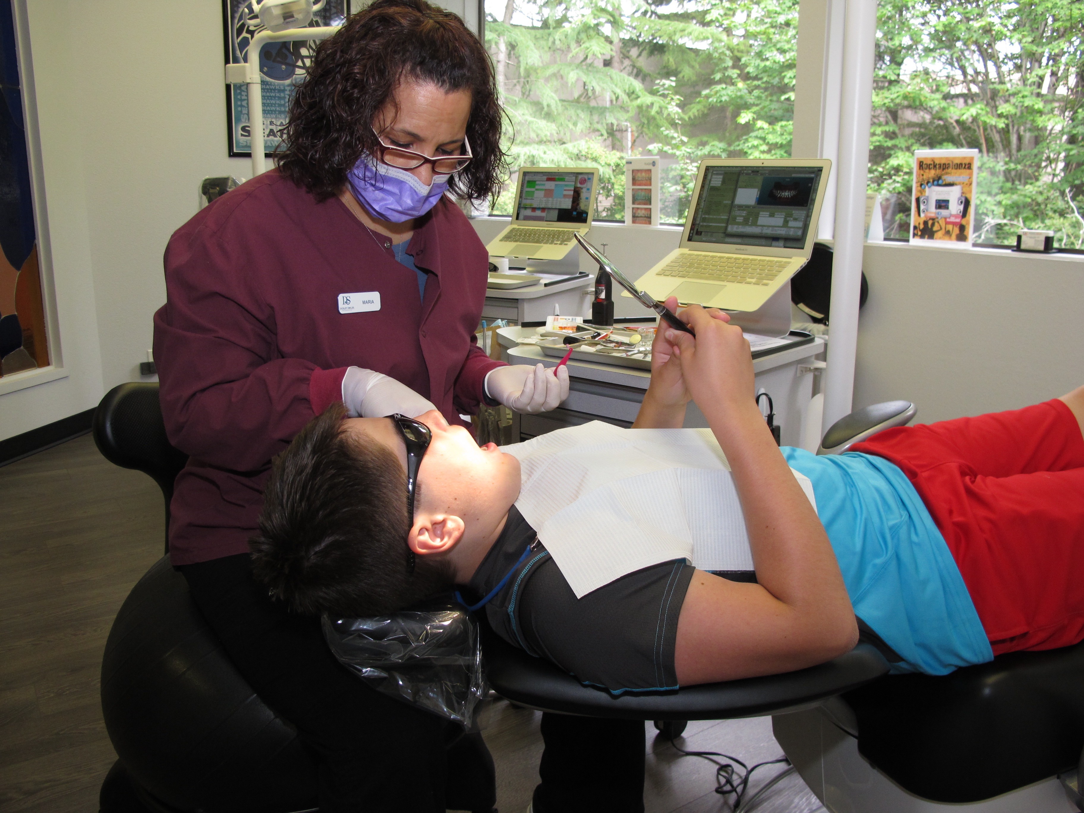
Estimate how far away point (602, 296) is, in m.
2.34
